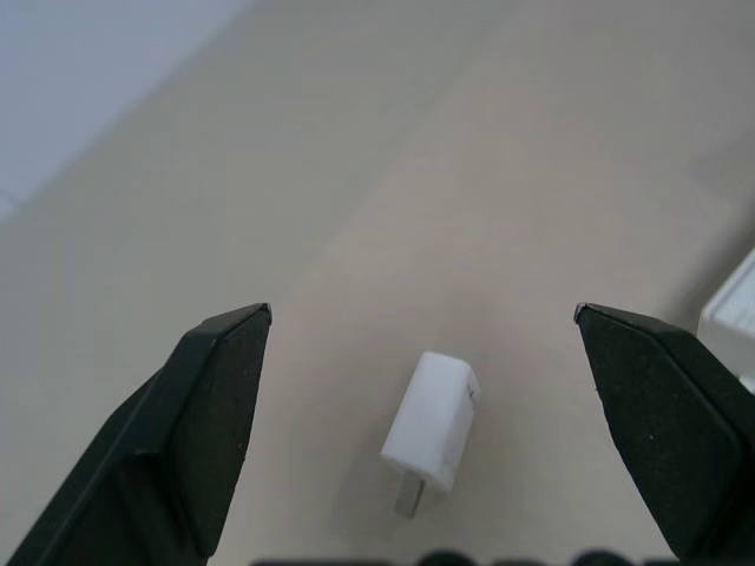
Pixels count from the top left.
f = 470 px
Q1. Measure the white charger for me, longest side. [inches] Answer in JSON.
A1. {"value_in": 2.7}

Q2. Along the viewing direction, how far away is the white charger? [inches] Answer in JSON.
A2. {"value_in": 6.8}

